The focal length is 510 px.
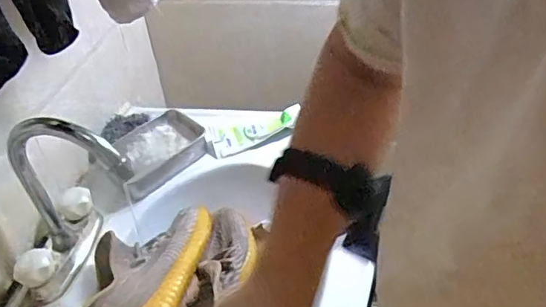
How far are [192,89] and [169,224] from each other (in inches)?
12.78

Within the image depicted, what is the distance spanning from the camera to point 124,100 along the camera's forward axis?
2.877ft

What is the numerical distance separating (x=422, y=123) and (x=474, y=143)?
44 millimetres

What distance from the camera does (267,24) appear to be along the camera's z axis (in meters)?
0.92

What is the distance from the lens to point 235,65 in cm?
96.8

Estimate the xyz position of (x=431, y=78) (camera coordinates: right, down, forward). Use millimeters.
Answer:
(76, -36, 241)

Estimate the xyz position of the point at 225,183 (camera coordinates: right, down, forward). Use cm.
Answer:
(-7.0, 4.4, 76.0)

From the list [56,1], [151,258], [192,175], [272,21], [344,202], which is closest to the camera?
[344,202]

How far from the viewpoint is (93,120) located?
78.9cm

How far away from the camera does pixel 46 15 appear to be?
18.66 inches

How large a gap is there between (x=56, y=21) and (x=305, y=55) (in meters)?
0.61

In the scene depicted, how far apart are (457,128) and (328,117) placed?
0.15 metres

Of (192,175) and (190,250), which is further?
(192,175)

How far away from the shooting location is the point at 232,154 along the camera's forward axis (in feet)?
2.54

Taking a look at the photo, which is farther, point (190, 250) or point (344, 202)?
point (190, 250)

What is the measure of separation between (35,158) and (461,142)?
2.051 ft

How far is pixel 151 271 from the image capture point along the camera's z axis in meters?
0.60

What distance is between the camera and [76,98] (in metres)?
0.77

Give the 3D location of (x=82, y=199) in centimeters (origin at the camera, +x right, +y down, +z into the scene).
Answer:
(-24.5, 5.9, 66.3)

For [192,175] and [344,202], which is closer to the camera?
[344,202]

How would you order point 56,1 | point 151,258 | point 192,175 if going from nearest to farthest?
point 56,1, point 151,258, point 192,175

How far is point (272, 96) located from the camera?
1.06 m

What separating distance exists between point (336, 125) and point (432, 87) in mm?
138
